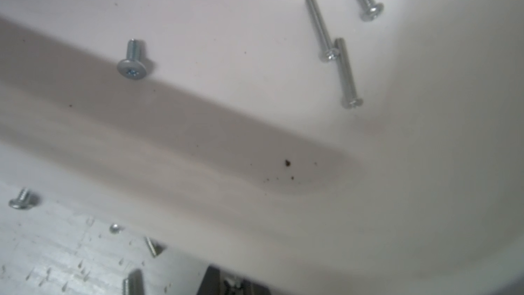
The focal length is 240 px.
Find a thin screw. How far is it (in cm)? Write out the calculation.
Pixel: (130, 67)
Edge pixels: (127, 78), (141, 49)
Size in the image = √((141 − 127)² + (78 − 49)²) = 32 px
Actual size ≈ 1.5 cm
Depth = focal length × actual size / size in the image = 240 × 1.5 / 32 = 11.2 cm
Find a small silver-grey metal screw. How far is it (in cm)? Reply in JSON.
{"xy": [331, 52], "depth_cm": 11.6}
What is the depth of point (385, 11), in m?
0.122
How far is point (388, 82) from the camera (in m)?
0.116
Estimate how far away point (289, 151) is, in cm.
10.9
